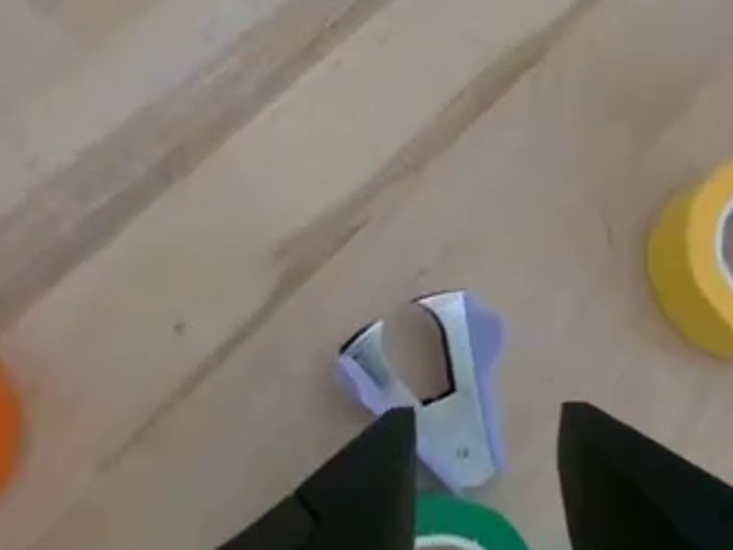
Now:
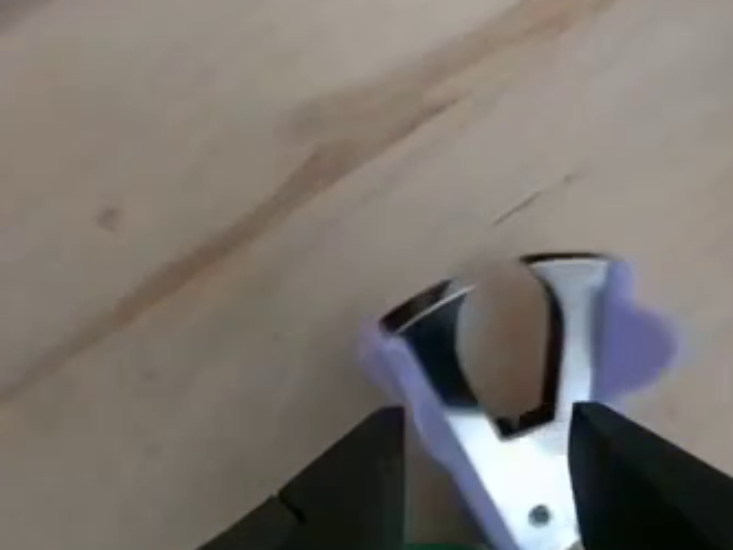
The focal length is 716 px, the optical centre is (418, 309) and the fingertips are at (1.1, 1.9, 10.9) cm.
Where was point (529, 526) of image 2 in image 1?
[457, 460]
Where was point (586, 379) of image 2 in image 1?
[470, 364]
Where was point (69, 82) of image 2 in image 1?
[149, 259]
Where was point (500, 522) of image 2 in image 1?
[437, 459]
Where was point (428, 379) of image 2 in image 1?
[370, 378]
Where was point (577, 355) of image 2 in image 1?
[459, 348]
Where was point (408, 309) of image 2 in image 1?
[350, 340]
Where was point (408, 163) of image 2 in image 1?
[345, 263]
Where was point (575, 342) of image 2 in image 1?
[456, 342]
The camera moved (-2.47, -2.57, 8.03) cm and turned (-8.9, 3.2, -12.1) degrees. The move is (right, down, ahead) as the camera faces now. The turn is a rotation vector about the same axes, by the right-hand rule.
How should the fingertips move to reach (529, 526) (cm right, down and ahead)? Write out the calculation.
Match in image 1: (457, 460)
Lens distortion: small
Without the rotation = (457, 460) rotated by (8.9, -3.2, 12.1) degrees = (397, 348)
Disparity in y = 348 - 526 = -178 px
Pixels from centre = 348 - 309 = 39 px
Depth = (focal length * move down - pixels from centre * move ahead) / disparity = (716 * (-2.57) - 39 * 8.03) / (-178) = (-1840.12 - 313.17) / (-178) = -2153.29 / (-178) = 12.1 cm
Right of the camera = (x - centre x) * depth / focal length = (529 - 418) * 12.1 / 716 = 1.9 cm
Down from the camera = (y - centre y) * depth / focal length = (526 - 309) * 12.1 / 716 = 3.7 cm
Offset = (right, down, depth) - fingertips = (1.9, 3.7, 12.1) - (1.1, 1.9, 10.9) = (0.8, 1.8, 1.2) cm
Between the fingers? no
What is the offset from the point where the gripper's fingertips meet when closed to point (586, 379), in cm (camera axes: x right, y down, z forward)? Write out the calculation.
Match in image 1: (470, 364)
Lens distortion: small
Without the rotation = (470, 364) rotated by (8.9, -3.2, 12.1) degrees = (429, 259)
Disparity in x = 429 - 586 = -157 px
Pixels from centre = 429 - 418 = 11 px
Depth = (focal length * move right - pixels from centre * move ahead) / disparity = (716 * (-2.47) - 11 * 8.03) / (-157) = (-1768.52 - 88.33) / (-157) = -1856.85 / (-157) = 11.8 cm
Right of the camera = (x - centre x) * depth / focal length = (586 - 418) * 11.8 / 716 = 2.8 cm
Down from the camera = (y - centre y) * depth / focal length = (379 - 309) * 11.8 / 716 = 1.2 cm
Offset = (right, down, depth) - fingertips = (2.8, 1.2, 11.8) - (1.1, 1.9, 10.9) = (1.7, -0.7, 0.9) cm
Between the fingers? maybe
